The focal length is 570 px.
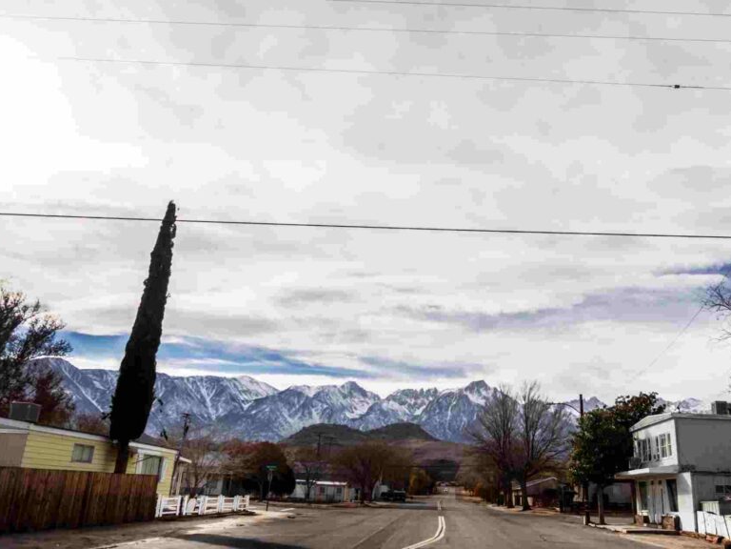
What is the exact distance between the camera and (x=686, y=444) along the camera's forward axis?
32373 millimetres

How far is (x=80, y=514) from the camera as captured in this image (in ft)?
68.2

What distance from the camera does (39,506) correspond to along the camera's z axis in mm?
18897

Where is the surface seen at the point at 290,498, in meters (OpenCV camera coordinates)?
(-9.68, 29.12, 73.61)

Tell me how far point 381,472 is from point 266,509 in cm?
2974

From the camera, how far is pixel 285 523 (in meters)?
29.2

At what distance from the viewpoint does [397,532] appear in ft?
82.1

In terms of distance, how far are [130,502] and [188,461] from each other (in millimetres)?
17169

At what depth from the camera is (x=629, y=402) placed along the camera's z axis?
4933 cm

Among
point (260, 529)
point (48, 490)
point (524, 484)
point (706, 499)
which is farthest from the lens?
point (524, 484)

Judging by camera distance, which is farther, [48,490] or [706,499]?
[706,499]

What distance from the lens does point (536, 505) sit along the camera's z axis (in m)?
70.8

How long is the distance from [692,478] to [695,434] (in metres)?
2.80

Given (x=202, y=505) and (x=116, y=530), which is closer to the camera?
(x=116, y=530)

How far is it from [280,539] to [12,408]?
50.7ft

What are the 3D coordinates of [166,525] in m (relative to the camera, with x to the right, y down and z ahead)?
(-8.26, 10.39, 23.53)

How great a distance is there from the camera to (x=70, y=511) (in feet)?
66.6

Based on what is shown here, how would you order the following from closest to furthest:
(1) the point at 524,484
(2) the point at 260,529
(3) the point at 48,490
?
1. (3) the point at 48,490
2. (2) the point at 260,529
3. (1) the point at 524,484

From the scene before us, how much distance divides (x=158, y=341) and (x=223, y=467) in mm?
40128

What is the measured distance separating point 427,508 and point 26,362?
134 feet

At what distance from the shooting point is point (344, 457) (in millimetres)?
69035

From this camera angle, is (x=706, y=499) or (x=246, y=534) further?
(x=706, y=499)

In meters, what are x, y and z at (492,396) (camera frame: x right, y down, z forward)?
(17.22, 16.40, 76.33)
